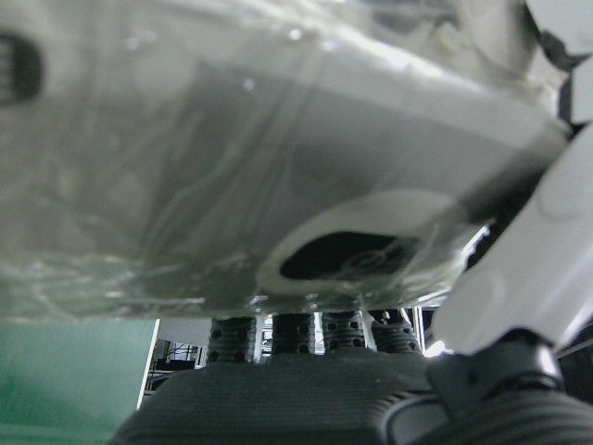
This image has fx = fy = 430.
For this image, determine the depth of the spot at column 155, row 416. Use inches. 5.1 in
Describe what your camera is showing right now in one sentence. A pale item in shiny clear plastic fills the upper part of the view very close to the camera, with black ribbed parts below it, a white rounded part at the right and a green surface at the lower left.
How far is the spot at column 279, row 108 from me, looking through this camera, in inches? 3.4 in
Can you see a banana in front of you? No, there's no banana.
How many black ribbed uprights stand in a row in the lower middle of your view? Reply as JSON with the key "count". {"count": 4}
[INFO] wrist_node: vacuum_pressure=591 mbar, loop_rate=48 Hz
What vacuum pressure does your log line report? 591 mbar
Roughly how far is the point @ column 231, row 138 from the spot at column 162, row 106 in the actual scene, in inches? 0.6 in
camera to the point @ column 231, row 138 distance pls
Use inches. 3.5 in
